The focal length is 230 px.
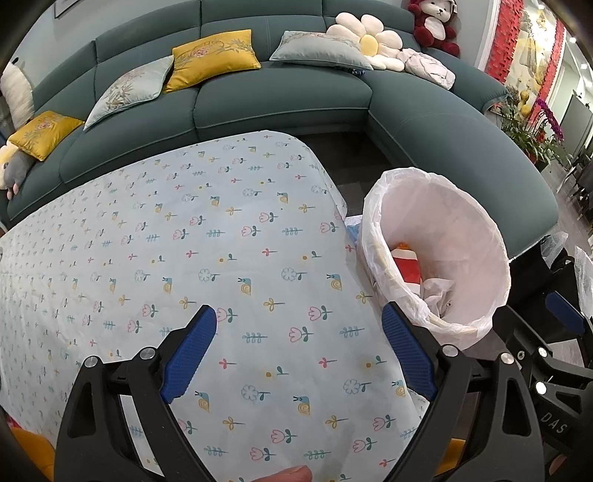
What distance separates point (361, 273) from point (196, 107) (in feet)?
2.606

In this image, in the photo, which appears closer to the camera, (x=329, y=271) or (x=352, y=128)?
(x=329, y=271)

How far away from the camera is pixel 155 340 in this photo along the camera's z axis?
200mm

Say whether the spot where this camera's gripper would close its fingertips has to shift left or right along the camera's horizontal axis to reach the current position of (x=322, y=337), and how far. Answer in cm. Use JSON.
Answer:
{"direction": "right", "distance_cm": 2.5}

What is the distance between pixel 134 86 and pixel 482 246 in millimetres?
1240

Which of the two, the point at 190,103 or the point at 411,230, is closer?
the point at 411,230

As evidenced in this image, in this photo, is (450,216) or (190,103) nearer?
(450,216)

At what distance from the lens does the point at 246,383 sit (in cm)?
18.5

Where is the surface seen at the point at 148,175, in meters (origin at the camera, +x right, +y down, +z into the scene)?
(-0.280, -0.124, 0.350)

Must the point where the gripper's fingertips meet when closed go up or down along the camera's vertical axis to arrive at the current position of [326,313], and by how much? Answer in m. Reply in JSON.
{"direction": "down", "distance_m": 0.040}

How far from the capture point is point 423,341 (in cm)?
7.2

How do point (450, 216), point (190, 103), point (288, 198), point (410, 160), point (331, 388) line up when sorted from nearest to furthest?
point (331, 388) < point (288, 198) < point (450, 216) < point (410, 160) < point (190, 103)

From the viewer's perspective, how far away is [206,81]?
0.741 m

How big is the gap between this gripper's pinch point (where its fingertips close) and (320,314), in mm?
106

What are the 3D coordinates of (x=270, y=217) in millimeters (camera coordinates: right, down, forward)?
(-35, -31, 293)

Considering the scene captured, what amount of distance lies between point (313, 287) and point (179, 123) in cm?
76.8

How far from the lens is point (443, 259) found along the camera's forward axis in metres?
0.385

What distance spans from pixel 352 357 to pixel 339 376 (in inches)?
0.89

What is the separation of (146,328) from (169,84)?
988 millimetres

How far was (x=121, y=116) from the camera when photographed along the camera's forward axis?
2.033 feet

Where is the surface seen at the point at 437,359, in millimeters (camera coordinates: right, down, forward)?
(50, 42, 62)

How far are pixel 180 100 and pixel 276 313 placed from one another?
34.24 inches

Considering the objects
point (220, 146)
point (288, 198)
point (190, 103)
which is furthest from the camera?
point (190, 103)

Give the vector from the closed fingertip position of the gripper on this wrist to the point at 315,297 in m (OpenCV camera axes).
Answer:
(0.019, 0.024, 0.106)

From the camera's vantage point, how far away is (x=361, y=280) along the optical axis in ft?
0.810

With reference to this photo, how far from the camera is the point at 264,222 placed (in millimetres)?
289

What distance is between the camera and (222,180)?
0.334 meters
